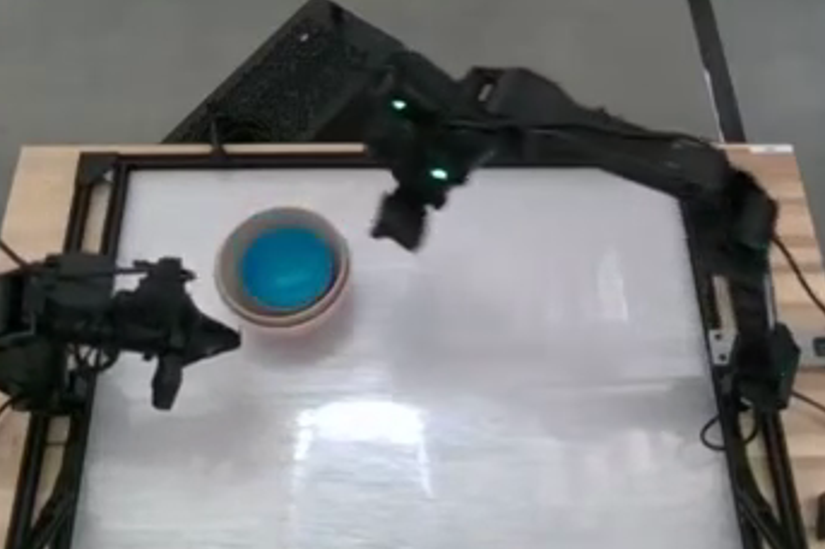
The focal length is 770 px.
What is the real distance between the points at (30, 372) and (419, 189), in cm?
50.6
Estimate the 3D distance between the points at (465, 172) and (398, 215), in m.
0.086
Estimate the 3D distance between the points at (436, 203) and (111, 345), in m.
0.383
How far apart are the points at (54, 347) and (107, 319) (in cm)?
16.9
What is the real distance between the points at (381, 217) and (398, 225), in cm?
1.9
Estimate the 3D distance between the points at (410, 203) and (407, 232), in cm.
4.5
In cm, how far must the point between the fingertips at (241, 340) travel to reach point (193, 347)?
5.8
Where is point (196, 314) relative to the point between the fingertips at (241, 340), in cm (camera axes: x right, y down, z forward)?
-4.7, -3.3, -2.6
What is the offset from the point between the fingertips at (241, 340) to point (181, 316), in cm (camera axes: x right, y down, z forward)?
-6.4, -3.0, -2.5
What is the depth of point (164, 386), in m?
0.786
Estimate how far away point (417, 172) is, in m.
0.825
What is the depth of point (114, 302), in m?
0.825
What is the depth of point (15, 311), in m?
0.774
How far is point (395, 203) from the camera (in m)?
0.802
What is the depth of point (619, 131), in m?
0.709
